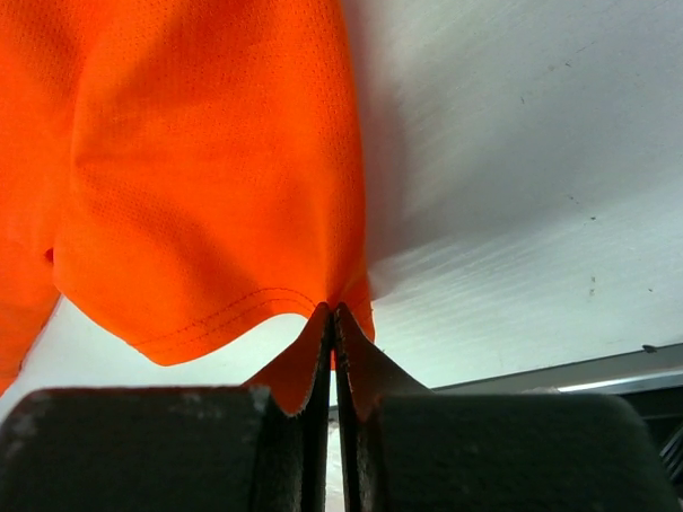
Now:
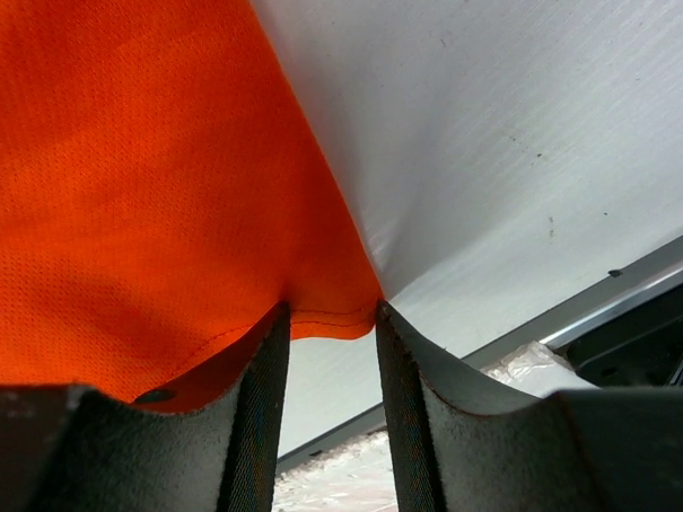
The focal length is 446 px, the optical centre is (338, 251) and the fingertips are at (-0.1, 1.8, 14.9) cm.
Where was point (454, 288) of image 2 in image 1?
[487, 313]
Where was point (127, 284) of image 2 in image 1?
[208, 226]
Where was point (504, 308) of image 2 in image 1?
[531, 346]
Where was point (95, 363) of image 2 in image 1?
[169, 282]
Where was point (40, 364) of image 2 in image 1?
[129, 270]
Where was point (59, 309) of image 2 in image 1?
[153, 231]
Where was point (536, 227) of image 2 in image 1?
[577, 282]
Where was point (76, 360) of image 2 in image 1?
[156, 275]
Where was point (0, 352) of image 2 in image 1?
[105, 253]
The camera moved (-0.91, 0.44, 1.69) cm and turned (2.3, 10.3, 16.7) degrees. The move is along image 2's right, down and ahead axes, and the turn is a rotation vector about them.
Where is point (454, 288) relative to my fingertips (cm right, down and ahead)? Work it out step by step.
Match in image 1: (487, 313)
Lens distortion: small
Without the rotation = (487, 313) rotated by (-2.3, -10.3, -16.7) degrees = (417, 296)
Shift in x = 417 − 454 = -37 px
Pixels from centre = 417 − 338 = 79 px
Depth = (focal length × move right − pixels from centre × move ahead) ÷ shift = (446 × (-0.91) − 79 × 1.69) ÷ (-37) = (-405.86 − 133.51) ÷ (-37) = -539.37 ÷ (-37) = 14.6 cm
Right of the camera = (x − centre x) × depth ÷ focal length = (454 − 338) × 14.6 ÷ 446 = 3.8 cm
Down from the camera = (y − centre y) × depth ÷ focal length = (288 − 251) × 14.6 ÷ 446 = 1.2 cm
From the fingertips = (right, down, depth) − fingertips = (3.8, 1.2, 14.6) − (-0.1, 1.8, 14.9) = (3.9, -0.6, -0.3) cm
Between the fingers? maybe
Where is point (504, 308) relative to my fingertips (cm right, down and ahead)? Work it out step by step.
Match in image 1: (531, 346)
Lens distortion: small
Without the rotation = (531, 346) rotated by (-2.3, -10.3, -16.7) degrees = (464, 313)
Shift in x = 464 − 504 = -40 px
Pixels from centre = 464 − 338 = 126 px
Depth = (focal length × move right − pixels from centre × move ahead) ÷ shift = (446 × (-0.91) − 126 × 1.69) ÷ (-40) = (-405.86 − 212.94) ÷ (-40) = -618.8 ÷ (-40) = 15.5 cm
Right of the camera = (x − centre x) × depth ÷ focal length = (504 − 338) × 15.5 ÷ 446 = 5.8 cm
Down from the camera = (y − centre y) × depth ÷ focal length = (308 − 251) × 15.5 ÷ 446 = 2.0 cm
From the fingertips = (right, down, depth) − fingertips = (5.8, 2.0, 15.5) − (-0.1, 1.8, 14.9) = (5.9, 0.2, 0.6) cm
Between the fingers? no
